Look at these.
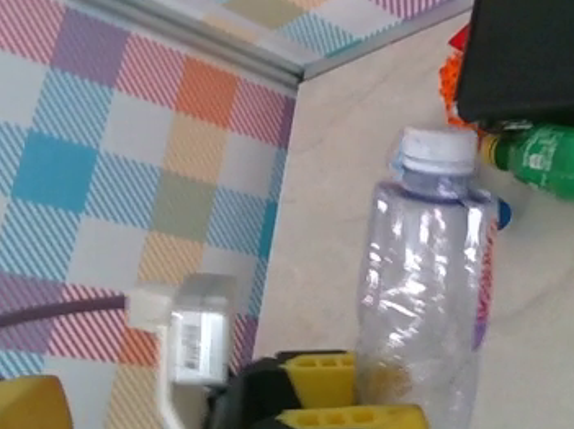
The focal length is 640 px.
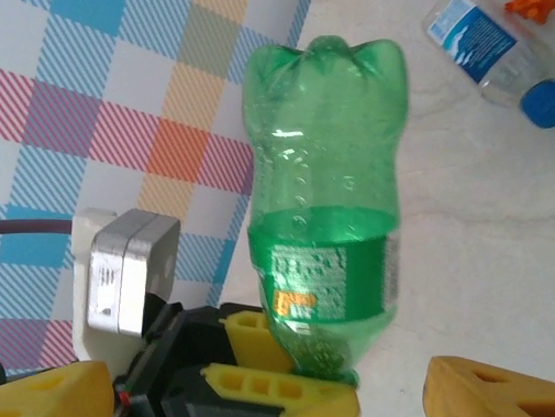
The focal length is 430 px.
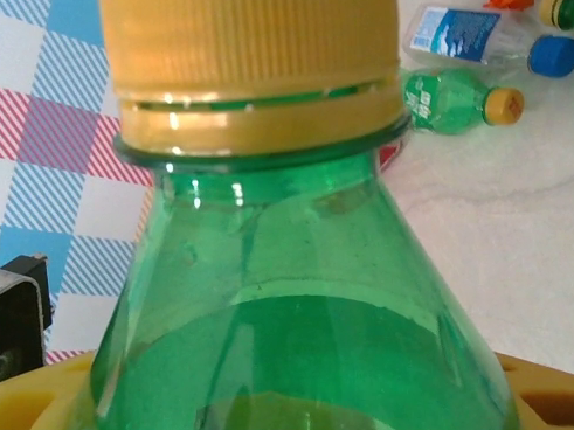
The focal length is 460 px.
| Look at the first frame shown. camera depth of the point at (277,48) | 95.6 cm. |
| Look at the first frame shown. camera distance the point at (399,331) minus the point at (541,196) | -25.4 cm. |
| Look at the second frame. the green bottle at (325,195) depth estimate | 15.5 cm. |
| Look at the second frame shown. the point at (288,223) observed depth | 15.8 cm. |
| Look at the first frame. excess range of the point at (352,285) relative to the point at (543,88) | 25.3 cm. |
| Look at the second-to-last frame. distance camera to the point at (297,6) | 72.7 cm. |
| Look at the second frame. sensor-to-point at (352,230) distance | 15.3 cm. |
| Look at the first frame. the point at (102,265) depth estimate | 85.0 cm. |
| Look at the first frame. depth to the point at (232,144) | 97.0 cm. |
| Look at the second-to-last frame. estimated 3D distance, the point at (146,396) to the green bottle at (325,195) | 10.3 cm. |
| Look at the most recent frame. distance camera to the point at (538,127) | 37.6 cm. |
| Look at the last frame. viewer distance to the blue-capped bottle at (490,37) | 36.2 cm. |
